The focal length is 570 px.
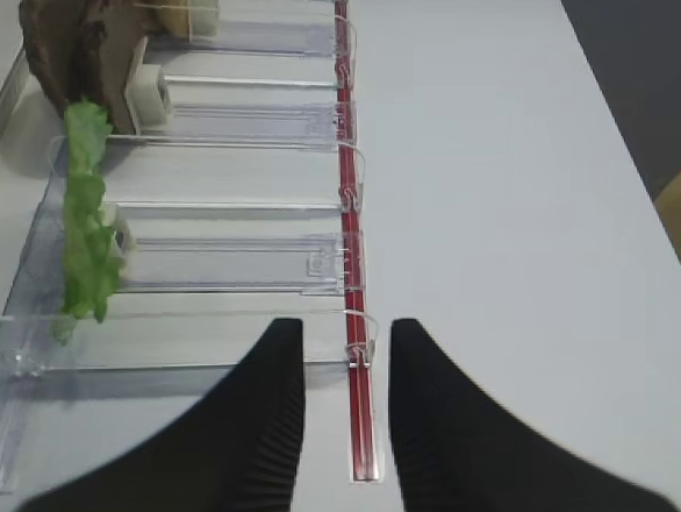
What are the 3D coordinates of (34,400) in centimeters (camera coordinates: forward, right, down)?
(28.7, -15.0, 7.1)

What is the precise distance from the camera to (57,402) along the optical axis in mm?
287

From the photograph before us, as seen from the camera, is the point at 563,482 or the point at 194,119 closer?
the point at 563,482

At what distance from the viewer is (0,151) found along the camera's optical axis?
372 millimetres

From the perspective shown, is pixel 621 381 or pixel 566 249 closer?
pixel 621 381

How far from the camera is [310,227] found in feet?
1.160

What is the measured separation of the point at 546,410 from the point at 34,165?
0.340 metres

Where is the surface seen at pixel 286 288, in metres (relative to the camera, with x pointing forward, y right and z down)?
(0.329, -0.031, 0.018)

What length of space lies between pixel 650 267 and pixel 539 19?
0.259 metres

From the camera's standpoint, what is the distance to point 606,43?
69.2 centimetres

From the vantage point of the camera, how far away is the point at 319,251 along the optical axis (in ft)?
1.127

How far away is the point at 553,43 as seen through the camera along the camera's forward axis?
0.475 m

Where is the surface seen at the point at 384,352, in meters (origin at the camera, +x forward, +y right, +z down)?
(0.311, 0.024, 0.052)

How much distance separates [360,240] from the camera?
35.0cm

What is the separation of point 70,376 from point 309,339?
12.2 cm

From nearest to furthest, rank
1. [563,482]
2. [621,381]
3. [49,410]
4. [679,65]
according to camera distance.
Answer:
[563,482] < [49,410] < [621,381] < [679,65]

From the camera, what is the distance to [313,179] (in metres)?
0.375

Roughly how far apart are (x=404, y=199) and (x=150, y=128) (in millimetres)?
177

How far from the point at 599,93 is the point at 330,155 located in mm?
227

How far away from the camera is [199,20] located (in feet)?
1.377

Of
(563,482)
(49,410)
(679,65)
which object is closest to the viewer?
(563,482)

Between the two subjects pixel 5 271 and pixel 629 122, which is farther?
pixel 629 122

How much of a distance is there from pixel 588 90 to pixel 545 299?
0.206 meters
